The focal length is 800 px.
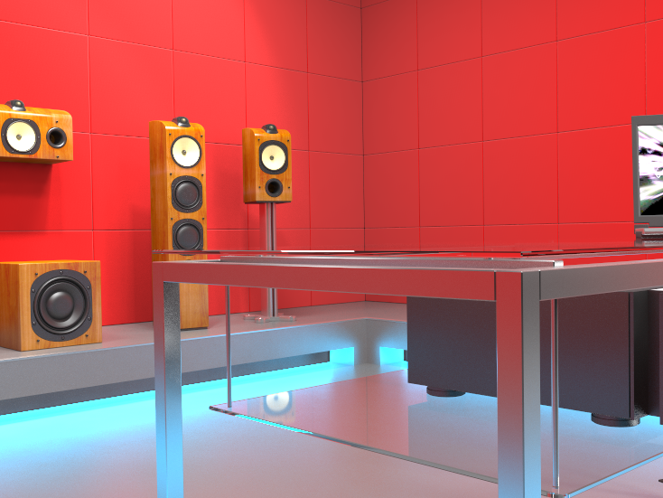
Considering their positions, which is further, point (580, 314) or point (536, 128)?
point (536, 128)

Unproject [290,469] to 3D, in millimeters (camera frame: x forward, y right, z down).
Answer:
(2415, -124, 666)

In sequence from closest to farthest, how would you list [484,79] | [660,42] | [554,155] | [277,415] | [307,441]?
1. [277,415]
2. [307,441]
3. [660,42]
4. [554,155]
5. [484,79]

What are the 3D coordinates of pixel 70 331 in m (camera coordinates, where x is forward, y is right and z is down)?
(3.41, -1.11, 0.35)

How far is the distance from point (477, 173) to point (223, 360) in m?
2.00

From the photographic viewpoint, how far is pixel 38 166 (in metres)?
3.94

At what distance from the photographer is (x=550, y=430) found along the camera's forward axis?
2.97ft

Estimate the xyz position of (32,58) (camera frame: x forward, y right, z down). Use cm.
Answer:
(393, -146, -93)

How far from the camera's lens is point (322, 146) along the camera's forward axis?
5.24m

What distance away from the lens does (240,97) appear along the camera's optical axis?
4.79 metres

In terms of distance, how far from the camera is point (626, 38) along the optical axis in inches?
162

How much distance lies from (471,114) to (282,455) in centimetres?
288

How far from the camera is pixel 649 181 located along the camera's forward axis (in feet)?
6.05

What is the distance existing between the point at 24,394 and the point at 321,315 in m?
1.84

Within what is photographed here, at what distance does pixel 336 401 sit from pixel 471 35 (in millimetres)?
4105

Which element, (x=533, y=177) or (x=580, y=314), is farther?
(x=533, y=177)

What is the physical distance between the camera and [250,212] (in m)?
4.84

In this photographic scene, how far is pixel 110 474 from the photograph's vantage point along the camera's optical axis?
7.84ft

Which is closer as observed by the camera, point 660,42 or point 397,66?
point 660,42

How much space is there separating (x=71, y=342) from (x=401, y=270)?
9.76 feet

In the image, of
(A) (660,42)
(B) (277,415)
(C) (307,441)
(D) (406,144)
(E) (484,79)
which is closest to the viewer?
(B) (277,415)

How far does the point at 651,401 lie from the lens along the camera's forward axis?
0.90m

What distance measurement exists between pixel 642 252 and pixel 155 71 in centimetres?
318
